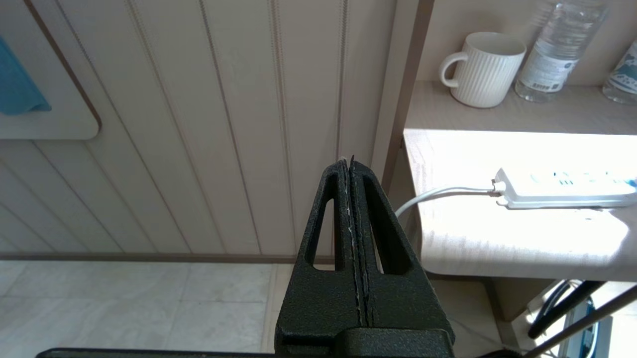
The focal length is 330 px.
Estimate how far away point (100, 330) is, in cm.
96.8
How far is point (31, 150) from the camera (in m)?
0.768
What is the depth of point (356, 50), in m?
0.590
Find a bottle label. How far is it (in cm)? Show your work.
Position in the image: (545, 73)
Edges: (543, 91), (552, 57)
Size in the image = sqrt((552 - 543)^2 + (91 - 57)^2) = 35 px
Physical size ≈ 5.3 cm
Depth = focal length * physical size / size in the image = 330 * 5.3 / 35 = 50.0 cm
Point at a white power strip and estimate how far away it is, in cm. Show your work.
Position in the image: (543, 188)
Edges: (565, 170), (565, 207)
Size in the image = 207 - 170 = 37 px
Physical size ≈ 4.6 cm
Depth = focal length * physical size / size in the image = 330 * 4.6 / 37 = 41.0 cm
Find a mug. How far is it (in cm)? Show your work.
Position in the image: (489, 57)
Edges: (462, 102), (496, 32)
Size in the image = sqrt((496 - 462)^2 + (102 - 32)^2) = 78 px
Physical size ≈ 12.2 cm
Depth = focal length * physical size / size in the image = 330 * 12.2 / 78 = 51.6 cm
